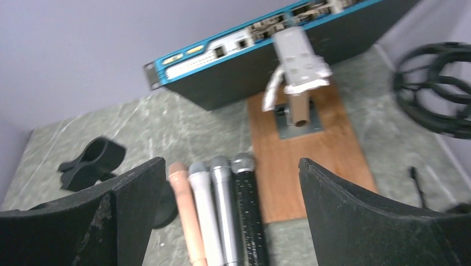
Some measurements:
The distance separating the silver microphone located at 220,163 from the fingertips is 37.7 cm.
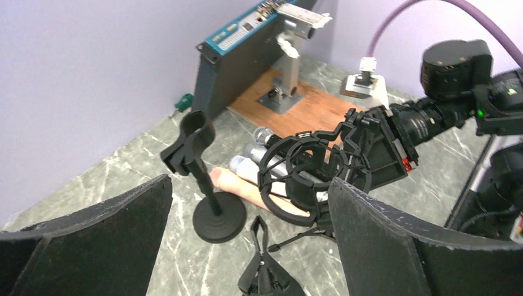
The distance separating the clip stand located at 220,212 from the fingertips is 40.4 cm.
